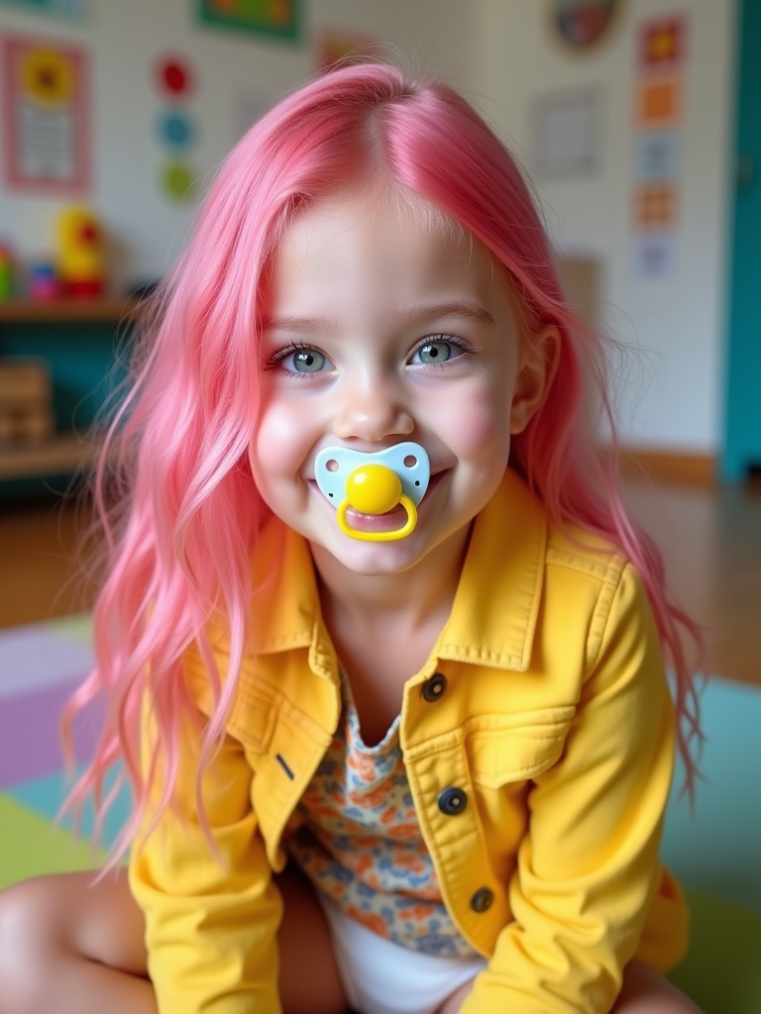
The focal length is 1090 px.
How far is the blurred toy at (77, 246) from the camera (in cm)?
282.6
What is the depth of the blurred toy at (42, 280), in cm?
275.8
